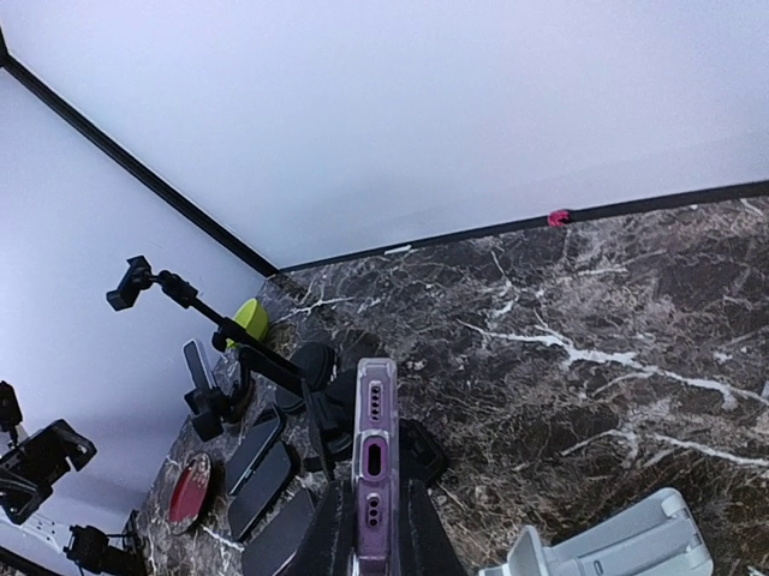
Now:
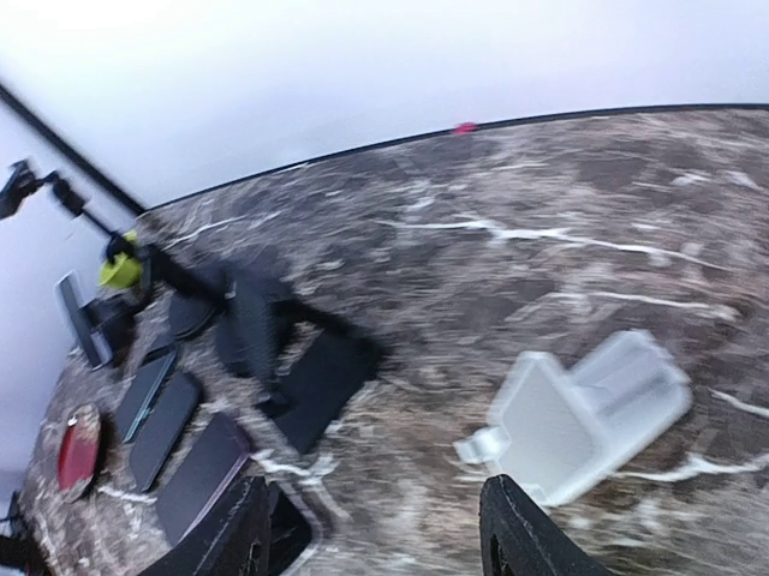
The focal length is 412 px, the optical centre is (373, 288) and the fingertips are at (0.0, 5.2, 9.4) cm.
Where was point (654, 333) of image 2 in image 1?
[695, 493]
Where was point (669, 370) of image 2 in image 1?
[692, 544]
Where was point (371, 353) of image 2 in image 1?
[439, 462]
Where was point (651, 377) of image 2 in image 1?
[669, 550]
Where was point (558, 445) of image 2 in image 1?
out of view
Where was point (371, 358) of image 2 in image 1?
[438, 467]
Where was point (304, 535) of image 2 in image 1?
out of view
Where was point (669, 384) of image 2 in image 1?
[688, 560]
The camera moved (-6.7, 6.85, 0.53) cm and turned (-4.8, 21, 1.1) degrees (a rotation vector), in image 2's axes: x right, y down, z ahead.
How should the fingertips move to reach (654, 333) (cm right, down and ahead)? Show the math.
Match in image 1: (695, 493)
Lens distortion: too large to triangulate
Depth by eye ~ 22.8 cm
Right of the camera ~ 18.6 cm
Down from the camera ~ 2.9 cm
Offset = (right, down, depth) - fingertips = (18.6, 2.9, 22.8) - (0.0, 5.2, 9.4) = (18.6, -2.3, 13.4) cm
Between the fingers? no
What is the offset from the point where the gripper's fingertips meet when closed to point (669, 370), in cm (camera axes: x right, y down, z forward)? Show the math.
Match in image 1: (692, 544)
Lens distortion: too large to triangulate
Depth by eye ~ 20.6 cm
Right of the camera ~ 18.4 cm
Down from the camera ~ 5.0 cm
Offset = (right, down, depth) - fingertips = (18.4, 5.0, 20.6) - (0.0, 5.2, 9.4) = (18.4, -0.2, 11.2) cm
Between the fingers? no
